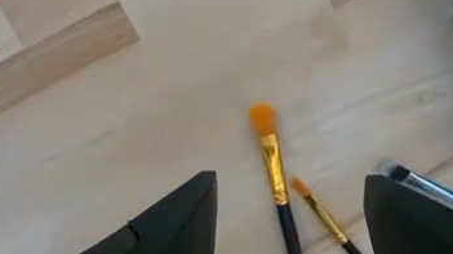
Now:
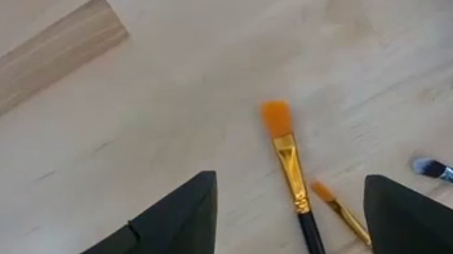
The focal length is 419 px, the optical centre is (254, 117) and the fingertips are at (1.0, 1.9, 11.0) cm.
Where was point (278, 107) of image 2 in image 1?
[264, 110]
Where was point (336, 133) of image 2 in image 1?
[314, 135]
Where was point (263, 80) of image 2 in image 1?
[252, 85]
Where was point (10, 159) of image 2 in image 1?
[22, 141]
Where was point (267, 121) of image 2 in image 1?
[254, 122]
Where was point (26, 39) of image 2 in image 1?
[48, 35]
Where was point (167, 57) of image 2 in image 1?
[170, 60]
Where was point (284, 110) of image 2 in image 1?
[270, 112]
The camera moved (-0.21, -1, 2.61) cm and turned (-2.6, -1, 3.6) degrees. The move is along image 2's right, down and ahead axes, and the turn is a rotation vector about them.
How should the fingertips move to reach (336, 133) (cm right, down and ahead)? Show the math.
Match in image 1: (314, 135)
Lens distortion: small
Without the rotation = (314, 135) rotated by (2.6, 1, -3.6) degrees = (322, 112)
Disparity in y = 112 − 133 = -21 px
Pixels from centre = 112 − 117 = -5 px
Depth = (focal length × move down − pixels from centre × move ahead) ÷ disparity = (419 × (-1) − (-5) × 2.61) ÷ (-21) = (-419 − (-13.05)) ÷ (-21) = -405.95 ÷ (-21) = 19.3 cm
Right of the camera = (x − centre x) × depth ÷ focal length = (336 − 254) × 19.3 ÷ 419 = 3.8 cm
Down from the camera = (y − centre y) × depth ÷ focal length = (133 − 117) × 19.3 ÷ 419 = 0.7 cm
From the fingertips = (right, down, depth) − fingertips = (3.8, 0.7, 19.3) − (1.0, 1.9, 11.0) = (2.8, -1.2, 8.3) cm
Would closing now pinch that exact spot? no
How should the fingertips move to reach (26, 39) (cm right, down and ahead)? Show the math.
Match in image 1: (48, 35)
Lens distortion: small
Without the rotation = (48, 35) rotated by (2.6, 1, -3.6) degrees = (50, 29)
Disparity in x = 50 − 26 = 24 px
Pixels from centre = 50 − 254 = -204 px
Depth = (focal length × move right − pixels from centre × move ahead) ÷ disparity = (419 × (-0.21) − (-204) × 2.61) ÷ 24 = (-87.99 − (-532.44)) ÷ 24 = 444.45 ÷ 24 = 18.5 cm
Right of the camera = (x − centre x) × depth ÷ focal length = (26 − 254) × 18.5 ÷ 419 = -10.1 cm
Down from the camera = (y − centre y) × depth ÷ focal length = (39 − 117) × 18.5 ÷ 419 = -3.4 cm
From the fingertips = (right, down, depth) − fingertips = (-10.1, -3.4, 18.5) − (1.0, 1.9, 11.0) = (-11.1, -5.3, 7.5) cm
Would closing now pinch that exact spot? no
